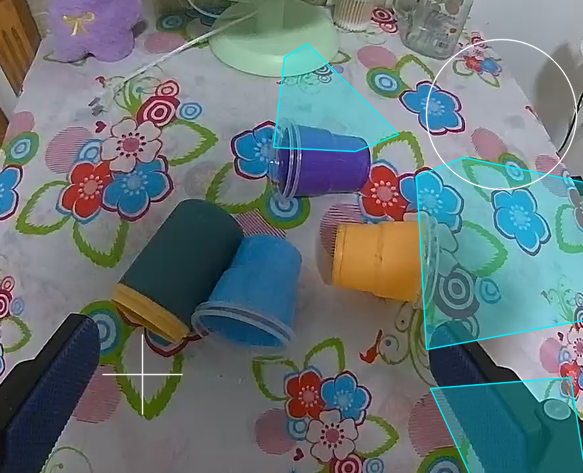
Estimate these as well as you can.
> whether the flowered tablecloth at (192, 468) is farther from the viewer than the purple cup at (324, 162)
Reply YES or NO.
NO
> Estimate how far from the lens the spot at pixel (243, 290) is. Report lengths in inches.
Approximately 11.0 inches
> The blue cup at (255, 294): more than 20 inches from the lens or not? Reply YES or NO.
NO
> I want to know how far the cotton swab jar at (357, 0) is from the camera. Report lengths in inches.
Approximately 19.1 inches
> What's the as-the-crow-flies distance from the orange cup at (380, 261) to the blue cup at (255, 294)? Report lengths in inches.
Approximately 3.9 inches
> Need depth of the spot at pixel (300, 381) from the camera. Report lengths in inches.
Approximately 12.4 inches
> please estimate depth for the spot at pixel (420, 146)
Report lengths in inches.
Approximately 17.2 inches
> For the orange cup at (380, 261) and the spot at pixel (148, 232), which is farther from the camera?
The spot at pixel (148, 232)
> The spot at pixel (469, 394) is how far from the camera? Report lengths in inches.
Approximately 3.6 inches
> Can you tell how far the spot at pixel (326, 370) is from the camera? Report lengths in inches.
Approximately 12.6 inches
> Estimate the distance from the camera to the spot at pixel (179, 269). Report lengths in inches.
Approximately 11.5 inches
